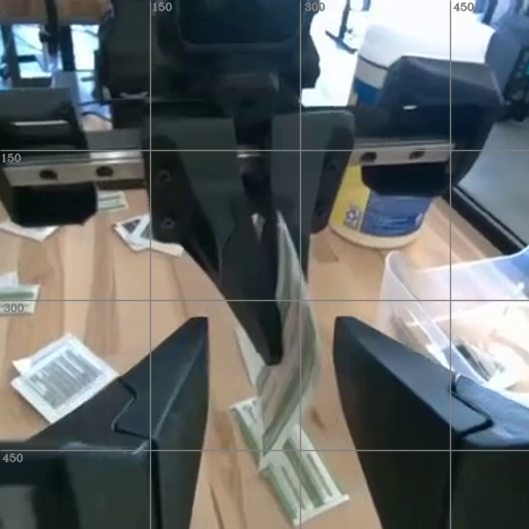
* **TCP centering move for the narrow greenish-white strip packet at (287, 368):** right 0.1 inches, down 0.8 inches
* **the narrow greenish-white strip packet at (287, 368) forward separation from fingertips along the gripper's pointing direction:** 0.8 inches
